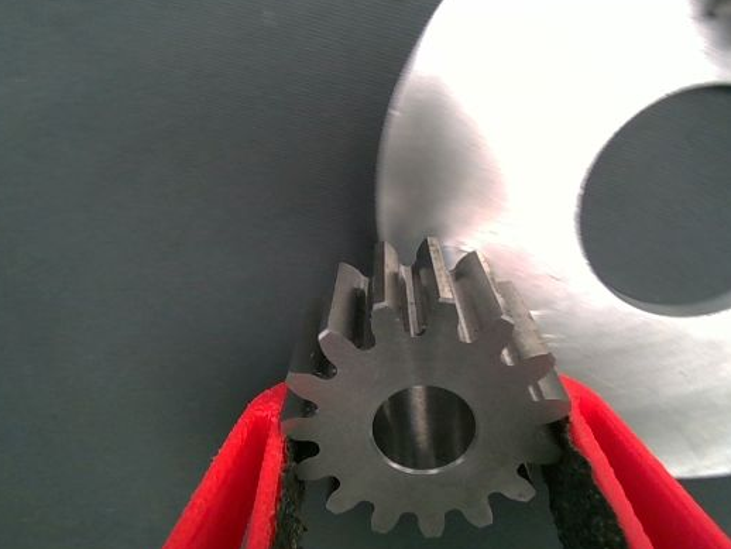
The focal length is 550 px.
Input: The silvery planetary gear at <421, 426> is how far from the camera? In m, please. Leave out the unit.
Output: 0.087
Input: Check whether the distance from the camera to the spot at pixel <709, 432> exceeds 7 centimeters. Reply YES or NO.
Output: YES
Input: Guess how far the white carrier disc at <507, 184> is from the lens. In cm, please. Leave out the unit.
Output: 11.7
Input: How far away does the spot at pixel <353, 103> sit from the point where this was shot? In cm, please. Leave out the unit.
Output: 12.1
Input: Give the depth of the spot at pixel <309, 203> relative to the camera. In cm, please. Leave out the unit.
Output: 13.0
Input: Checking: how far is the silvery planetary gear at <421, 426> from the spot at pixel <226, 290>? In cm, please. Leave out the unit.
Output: 7.3
